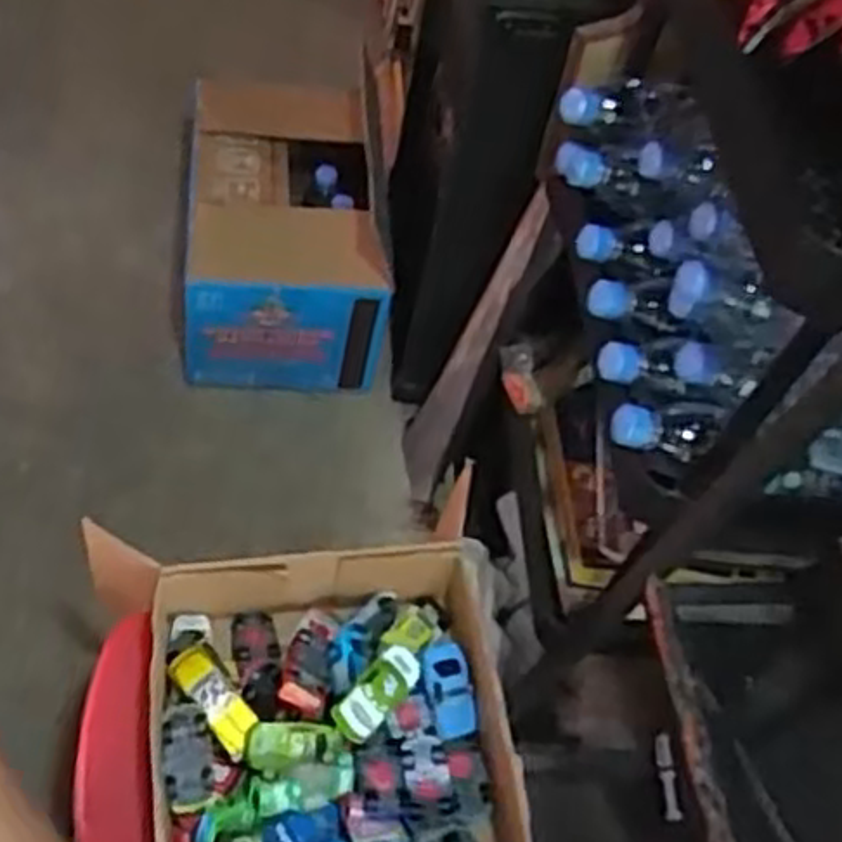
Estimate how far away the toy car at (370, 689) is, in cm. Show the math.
Endpoints: (416, 654), (344, 738)
True size ≈ 8.8 cm
Size in the image = √((416 − 344)² + (738 − 654)²) = 111 px
Focal length ≈ 1080 px
Depth = focal length × true size ÷ size in the image = 1080 × 8.8 ÷ 111 = 85.6 cm
